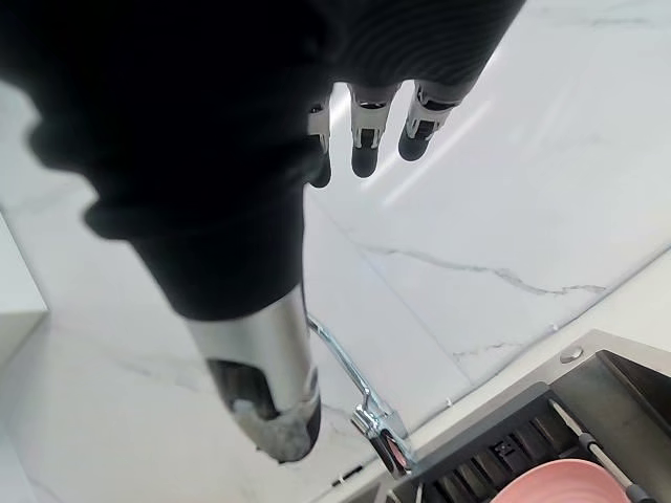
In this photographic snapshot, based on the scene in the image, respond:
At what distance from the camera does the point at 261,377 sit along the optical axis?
100 millimetres

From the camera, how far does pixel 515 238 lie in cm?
47.9

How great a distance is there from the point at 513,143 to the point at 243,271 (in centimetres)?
53.4

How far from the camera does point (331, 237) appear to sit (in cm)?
52.5

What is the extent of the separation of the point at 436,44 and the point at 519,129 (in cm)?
51.4

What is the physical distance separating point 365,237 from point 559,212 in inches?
11.33

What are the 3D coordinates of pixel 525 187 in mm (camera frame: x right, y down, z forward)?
(301, -115, 473)

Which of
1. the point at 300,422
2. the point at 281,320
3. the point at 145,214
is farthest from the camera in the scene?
the point at 300,422

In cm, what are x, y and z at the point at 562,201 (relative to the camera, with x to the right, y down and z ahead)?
(35.0, -9.2, 46.3)

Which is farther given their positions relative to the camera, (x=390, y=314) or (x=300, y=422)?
(x=390, y=314)

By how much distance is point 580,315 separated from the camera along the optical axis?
18.33 inches

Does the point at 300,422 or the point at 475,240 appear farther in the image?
the point at 475,240

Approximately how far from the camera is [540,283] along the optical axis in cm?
47.5

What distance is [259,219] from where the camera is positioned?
0.06 m

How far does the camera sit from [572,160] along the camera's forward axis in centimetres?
45.8

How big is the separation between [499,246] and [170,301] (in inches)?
20.07

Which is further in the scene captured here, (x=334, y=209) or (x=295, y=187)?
(x=334, y=209)

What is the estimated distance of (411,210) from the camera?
505 millimetres

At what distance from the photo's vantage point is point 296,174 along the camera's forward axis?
0.06m

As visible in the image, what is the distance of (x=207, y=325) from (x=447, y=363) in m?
0.49

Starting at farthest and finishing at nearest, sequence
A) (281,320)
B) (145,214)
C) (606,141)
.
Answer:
(606,141)
(281,320)
(145,214)

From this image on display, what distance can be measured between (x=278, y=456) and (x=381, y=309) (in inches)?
14.27

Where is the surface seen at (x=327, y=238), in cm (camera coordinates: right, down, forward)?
(0.3, -4.2, 52.6)
